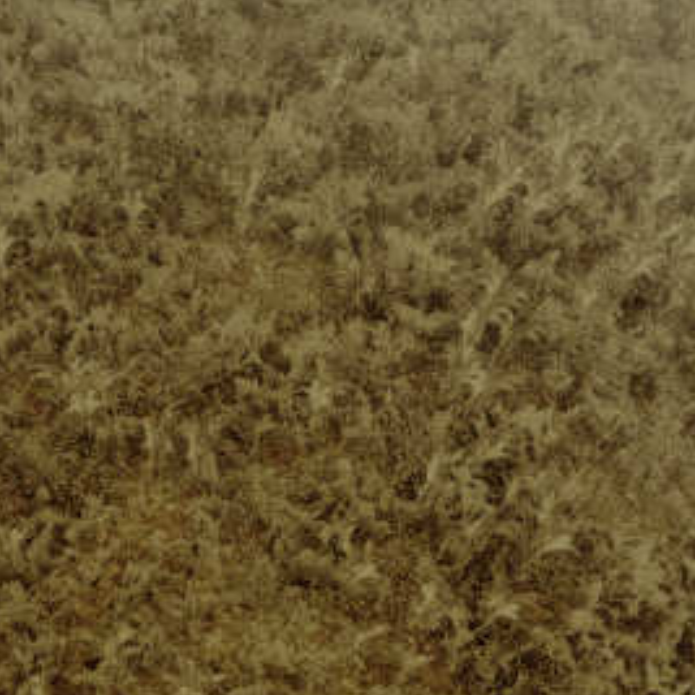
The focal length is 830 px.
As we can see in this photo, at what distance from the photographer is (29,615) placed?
16.1ft

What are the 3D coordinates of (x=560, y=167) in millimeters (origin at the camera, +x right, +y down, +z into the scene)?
(1949, -1640, 7781)

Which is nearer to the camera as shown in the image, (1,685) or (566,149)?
(1,685)

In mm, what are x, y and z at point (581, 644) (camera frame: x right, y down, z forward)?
(1575, 2016, 5624)

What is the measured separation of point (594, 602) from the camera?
18.9ft

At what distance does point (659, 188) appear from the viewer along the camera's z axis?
8.08 metres

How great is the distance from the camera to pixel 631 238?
7.87 metres

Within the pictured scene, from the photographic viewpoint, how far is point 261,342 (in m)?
6.50

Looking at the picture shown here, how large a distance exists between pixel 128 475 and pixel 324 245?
106 inches

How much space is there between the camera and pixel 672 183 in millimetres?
7938

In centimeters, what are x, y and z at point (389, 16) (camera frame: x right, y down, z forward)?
(45, -371, 953)

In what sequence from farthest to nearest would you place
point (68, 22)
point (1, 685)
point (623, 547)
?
1. point (68, 22)
2. point (623, 547)
3. point (1, 685)

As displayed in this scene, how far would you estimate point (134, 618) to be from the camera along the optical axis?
17.5 feet

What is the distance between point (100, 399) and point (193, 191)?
2093 millimetres

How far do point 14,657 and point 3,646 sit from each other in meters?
0.22

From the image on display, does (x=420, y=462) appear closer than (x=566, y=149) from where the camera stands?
Yes

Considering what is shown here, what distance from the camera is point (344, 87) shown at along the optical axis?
8723mm

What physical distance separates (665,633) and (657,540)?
2.53ft

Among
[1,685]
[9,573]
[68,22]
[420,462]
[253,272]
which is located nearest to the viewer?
[1,685]

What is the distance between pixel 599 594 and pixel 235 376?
10.4 ft

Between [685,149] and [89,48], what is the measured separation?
594cm

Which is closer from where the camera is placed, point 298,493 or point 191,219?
point 298,493

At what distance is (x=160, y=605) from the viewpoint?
16.8 ft
